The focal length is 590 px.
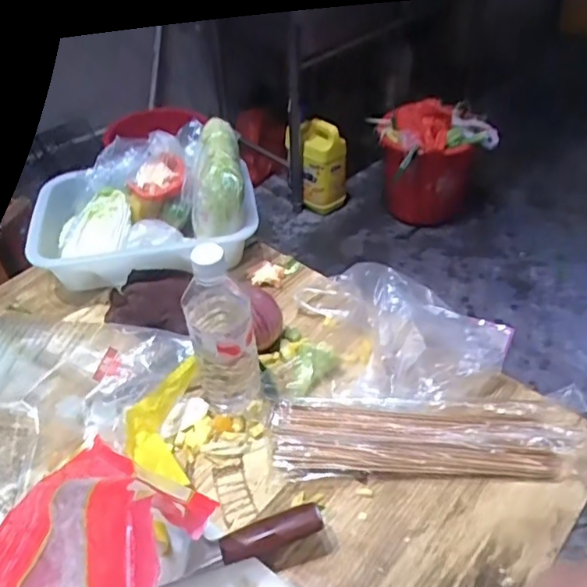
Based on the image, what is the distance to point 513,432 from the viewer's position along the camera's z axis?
61.4cm

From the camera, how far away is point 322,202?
5.596ft

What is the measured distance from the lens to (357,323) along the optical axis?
72.7 cm

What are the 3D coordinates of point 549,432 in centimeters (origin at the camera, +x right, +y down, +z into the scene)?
(26.5, 14.3, 60.7)

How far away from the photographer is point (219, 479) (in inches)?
24.18

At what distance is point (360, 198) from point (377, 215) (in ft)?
0.276

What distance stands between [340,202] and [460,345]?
110.0 centimetres

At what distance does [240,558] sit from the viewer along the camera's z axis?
52.8 centimetres

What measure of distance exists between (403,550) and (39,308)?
54.5cm

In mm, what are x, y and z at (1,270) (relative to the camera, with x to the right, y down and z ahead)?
(-664, -52, 1333)

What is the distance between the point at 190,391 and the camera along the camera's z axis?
0.677 m

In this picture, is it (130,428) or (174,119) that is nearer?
(130,428)

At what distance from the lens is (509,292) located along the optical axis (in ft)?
5.355

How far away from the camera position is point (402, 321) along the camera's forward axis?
647mm

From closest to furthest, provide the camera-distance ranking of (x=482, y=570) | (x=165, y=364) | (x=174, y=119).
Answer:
(x=482, y=570), (x=165, y=364), (x=174, y=119)

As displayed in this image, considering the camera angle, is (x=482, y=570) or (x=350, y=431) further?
(x=350, y=431)

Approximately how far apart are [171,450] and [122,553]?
221 millimetres

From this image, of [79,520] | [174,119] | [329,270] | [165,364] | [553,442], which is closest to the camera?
[79,520]

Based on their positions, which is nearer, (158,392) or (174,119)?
(158,392)

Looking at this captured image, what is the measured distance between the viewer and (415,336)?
2.083ft

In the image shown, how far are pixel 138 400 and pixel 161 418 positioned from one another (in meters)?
0.031

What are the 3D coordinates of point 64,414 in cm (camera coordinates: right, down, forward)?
(-25.8, 13.6, 66.2)

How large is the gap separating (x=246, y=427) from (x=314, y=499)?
108 mm
